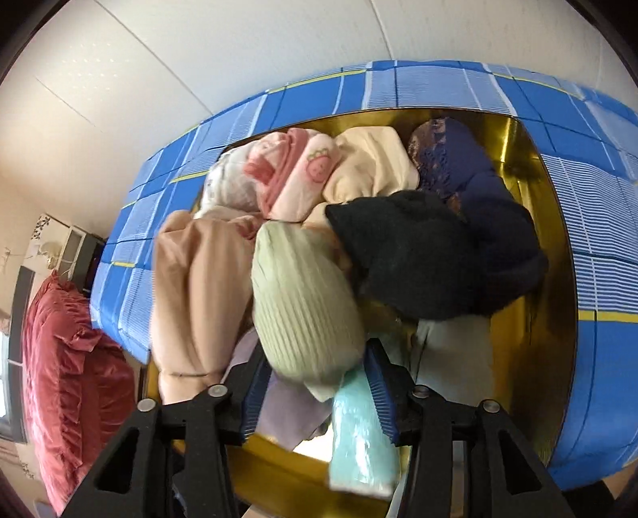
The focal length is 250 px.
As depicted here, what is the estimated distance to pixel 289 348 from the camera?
0.093 m

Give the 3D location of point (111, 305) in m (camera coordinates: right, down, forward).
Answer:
(-0.393, 0.079, 0.340)

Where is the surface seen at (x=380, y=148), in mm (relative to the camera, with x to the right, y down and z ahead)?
(47, -86, 174)

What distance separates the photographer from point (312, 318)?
3.77 inches

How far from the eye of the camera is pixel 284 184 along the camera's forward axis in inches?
6.65

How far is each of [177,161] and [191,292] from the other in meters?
0.411

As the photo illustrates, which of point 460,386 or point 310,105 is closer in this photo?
point 460,386

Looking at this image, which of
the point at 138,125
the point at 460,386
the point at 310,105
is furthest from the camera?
the point at 138,125

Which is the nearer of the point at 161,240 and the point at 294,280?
the point at 294,280

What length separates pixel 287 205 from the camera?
16.8cm

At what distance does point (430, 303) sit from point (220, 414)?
99mm

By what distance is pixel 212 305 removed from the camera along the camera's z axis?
140 mm

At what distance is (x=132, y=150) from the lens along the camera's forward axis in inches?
22.60

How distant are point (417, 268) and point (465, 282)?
0.024 metres

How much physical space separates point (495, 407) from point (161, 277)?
0.594 feet

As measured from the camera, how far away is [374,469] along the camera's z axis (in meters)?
0.092

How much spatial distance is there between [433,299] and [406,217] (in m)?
0.042

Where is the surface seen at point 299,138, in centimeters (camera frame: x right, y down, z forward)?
(-1.4, -8.8, 16.5)

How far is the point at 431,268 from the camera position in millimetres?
104

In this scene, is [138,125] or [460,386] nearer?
[460,386]

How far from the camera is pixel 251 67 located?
0.339 m

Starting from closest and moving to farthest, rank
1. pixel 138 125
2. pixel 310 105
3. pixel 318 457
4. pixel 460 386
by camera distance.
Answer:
pixel 460 386 → pixel 318 457 → pixel 310 105 → pixel 138 125

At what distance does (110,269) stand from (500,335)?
0.635 meters
